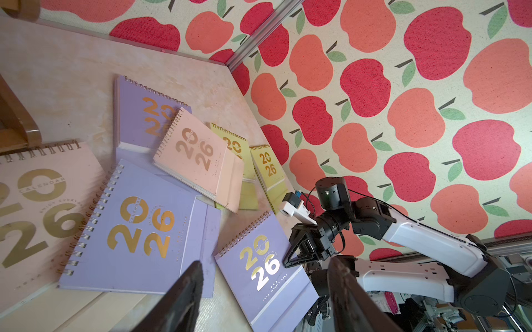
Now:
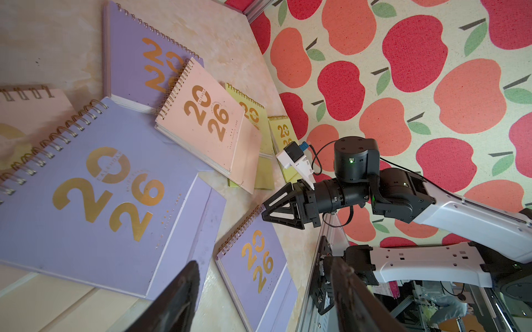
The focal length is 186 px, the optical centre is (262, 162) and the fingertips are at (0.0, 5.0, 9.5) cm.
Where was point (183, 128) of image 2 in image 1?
[175, 163]
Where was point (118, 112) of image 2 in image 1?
[126, 155]
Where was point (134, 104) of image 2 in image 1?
[137, 148]
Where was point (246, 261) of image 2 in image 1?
[245, 262]
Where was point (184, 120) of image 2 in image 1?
[176, 156]
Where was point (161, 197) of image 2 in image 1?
[173, 223]
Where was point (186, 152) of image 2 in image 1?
[178, 181]
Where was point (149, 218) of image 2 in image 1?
[168, 240]
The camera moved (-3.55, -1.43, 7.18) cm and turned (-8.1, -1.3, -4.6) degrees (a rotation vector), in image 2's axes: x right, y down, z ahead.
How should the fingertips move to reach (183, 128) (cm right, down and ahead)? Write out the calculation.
Match in image 1: (175, 163)
Lens distortion: small
Without the rotation = (175, 163) rotated by (8.1, 1.3, 4.6) degrees = (180, 130)
Parallax in x = 180 − 183 = -3 px, too small to triangulate
Depth ≈ 27.3 cm
Right of the camera ≈ -11.6 cm
Down from the camera ≈ -4.6 cm
Offset = (right, down, depth) − fingertips = (-11.6, -4.6, 27.3) − (0.0, 5.0, 9.5) = (-11.6, -9.6, 17.8) cm
Between the fingers? no
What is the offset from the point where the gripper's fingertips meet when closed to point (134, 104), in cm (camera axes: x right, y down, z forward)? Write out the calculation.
Match in image 1: (137, 148)
Lens distortion: small
Without the rotation = (137, 148) rotated by (8.1, 1.3, 4.6) degrees = (143, 112)
Parallax in x = 143 − 134 = 9 px, too small to triangulate
Depth ≈ 24.3 cm
Right of the camera ≈ -16.7 cm
Down from the camera ≈ -7.0 cm
Offset = (right, down, depth) − fingertips = (-16.7, -7.0, 24.3) − (0.0, 5.0, 9.5) = (-16.7, -12.0, 14.8) cm
Between the fingers? no
